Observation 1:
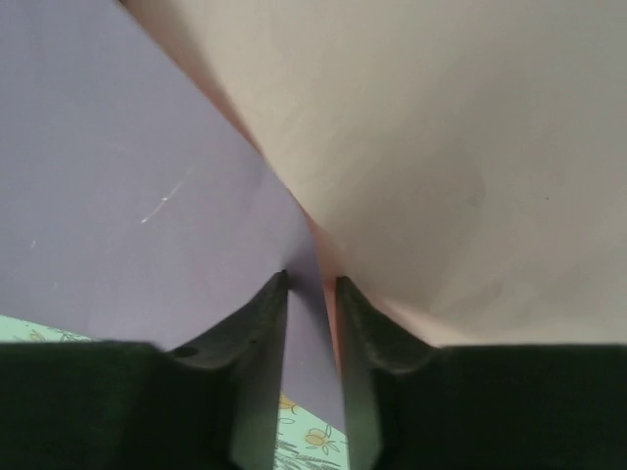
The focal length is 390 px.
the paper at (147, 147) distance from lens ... 133 mm
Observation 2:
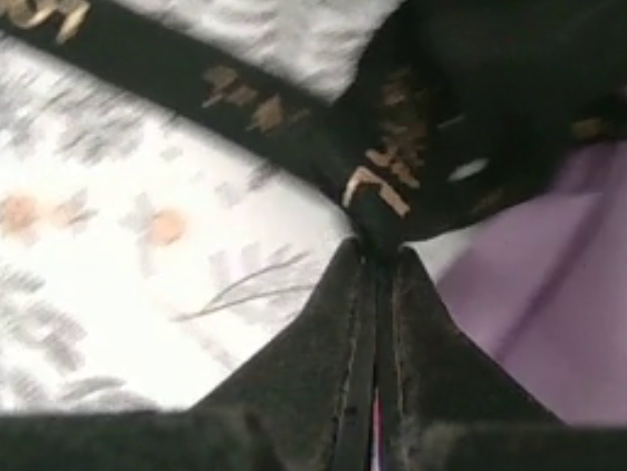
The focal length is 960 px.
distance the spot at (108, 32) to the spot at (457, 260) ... 123 mm
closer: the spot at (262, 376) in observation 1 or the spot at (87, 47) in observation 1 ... the spot at (262, 376) in observation 1
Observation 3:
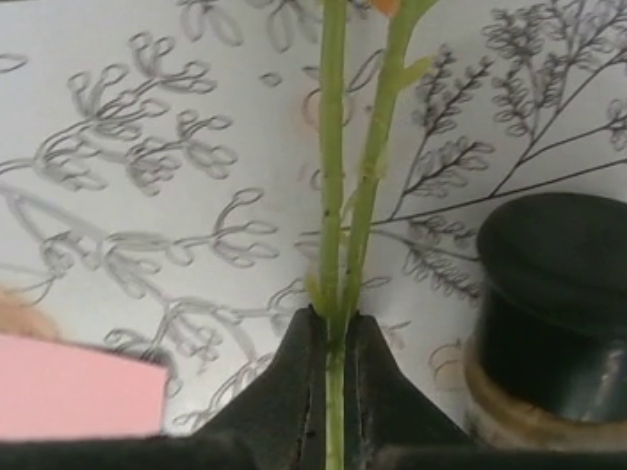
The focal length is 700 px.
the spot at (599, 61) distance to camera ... 125 mm
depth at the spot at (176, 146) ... 136 mm
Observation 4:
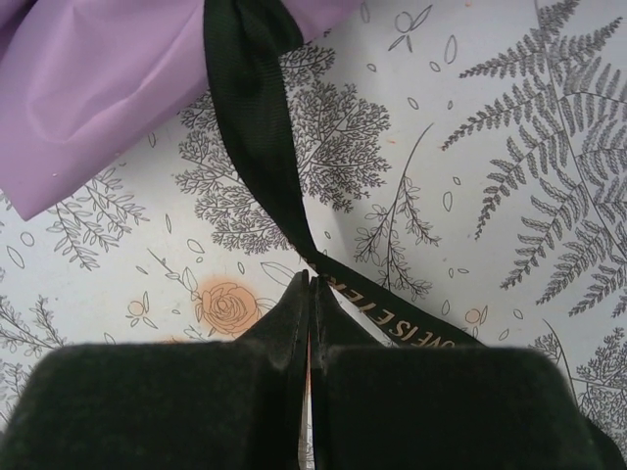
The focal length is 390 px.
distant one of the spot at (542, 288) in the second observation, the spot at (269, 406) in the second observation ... the spot at (542, 288) in the second observation
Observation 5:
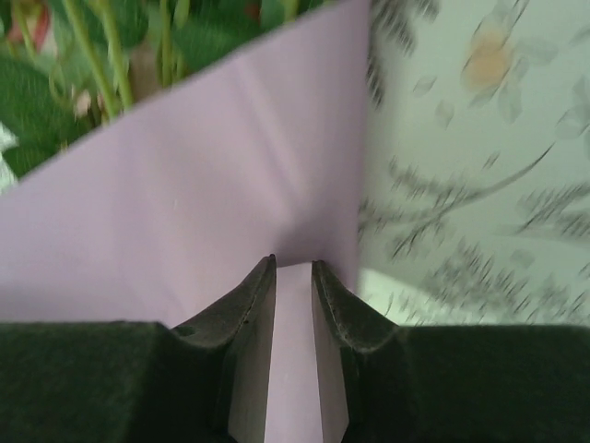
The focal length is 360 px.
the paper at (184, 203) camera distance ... 165 mm
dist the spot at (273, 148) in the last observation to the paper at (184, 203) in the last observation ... 52 mm
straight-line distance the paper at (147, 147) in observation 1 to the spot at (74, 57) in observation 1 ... 34 mm
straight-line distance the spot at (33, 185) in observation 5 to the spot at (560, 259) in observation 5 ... 230 mm
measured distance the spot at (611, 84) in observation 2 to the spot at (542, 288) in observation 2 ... 45 mm
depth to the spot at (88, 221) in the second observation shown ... 266 mm
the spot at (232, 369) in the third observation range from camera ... 160 mm
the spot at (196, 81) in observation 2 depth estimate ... 262 mm
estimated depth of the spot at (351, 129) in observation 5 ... 133 mm
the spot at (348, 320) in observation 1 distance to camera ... 99 mm
